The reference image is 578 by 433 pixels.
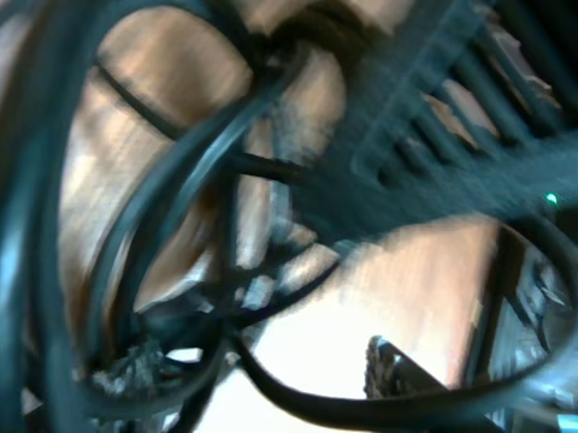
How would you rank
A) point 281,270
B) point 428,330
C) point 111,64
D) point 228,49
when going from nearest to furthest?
point 111,64 → point 228,49 → point 281,270 → point 428,330

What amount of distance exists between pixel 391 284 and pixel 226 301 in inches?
4.92

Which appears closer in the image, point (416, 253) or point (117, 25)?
point (117, 25)

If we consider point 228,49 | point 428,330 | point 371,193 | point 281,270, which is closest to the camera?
point 371,193

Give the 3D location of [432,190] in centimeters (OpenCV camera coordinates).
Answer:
(2.6, -0.5, 7.1)

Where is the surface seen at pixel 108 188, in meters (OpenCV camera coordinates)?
(-0.055, -0.009, 0.116)

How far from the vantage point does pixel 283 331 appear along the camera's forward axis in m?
0.173

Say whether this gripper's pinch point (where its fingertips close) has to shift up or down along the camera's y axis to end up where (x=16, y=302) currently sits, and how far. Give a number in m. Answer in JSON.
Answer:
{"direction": "up", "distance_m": 0.022}

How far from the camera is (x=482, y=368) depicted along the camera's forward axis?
1.042 feet

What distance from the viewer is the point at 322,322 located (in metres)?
0.193

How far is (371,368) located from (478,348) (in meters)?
0.283

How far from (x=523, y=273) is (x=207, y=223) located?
0.305 meters

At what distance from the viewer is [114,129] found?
0.384ft

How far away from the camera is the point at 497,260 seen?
0.357 m

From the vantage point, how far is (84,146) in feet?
0.363

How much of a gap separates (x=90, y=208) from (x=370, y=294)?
158 millimetres

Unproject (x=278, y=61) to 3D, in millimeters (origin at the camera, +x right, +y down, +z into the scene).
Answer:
(-4, -63, 160)

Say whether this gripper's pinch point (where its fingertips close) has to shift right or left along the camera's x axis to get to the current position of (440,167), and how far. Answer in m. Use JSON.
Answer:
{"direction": "right", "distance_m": 0.033}

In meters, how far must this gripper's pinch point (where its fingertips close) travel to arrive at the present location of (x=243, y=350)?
0.064

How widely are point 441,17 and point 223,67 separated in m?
0.097

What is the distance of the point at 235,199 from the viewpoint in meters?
0.152

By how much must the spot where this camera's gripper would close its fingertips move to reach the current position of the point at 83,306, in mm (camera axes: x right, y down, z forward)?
(-54, -7, 17)

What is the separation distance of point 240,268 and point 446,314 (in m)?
0.204

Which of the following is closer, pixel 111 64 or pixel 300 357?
pixel 111 64

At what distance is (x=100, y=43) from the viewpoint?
0.358ft

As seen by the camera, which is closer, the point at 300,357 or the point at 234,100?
the point at 234,100

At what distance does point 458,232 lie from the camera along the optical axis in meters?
0.308
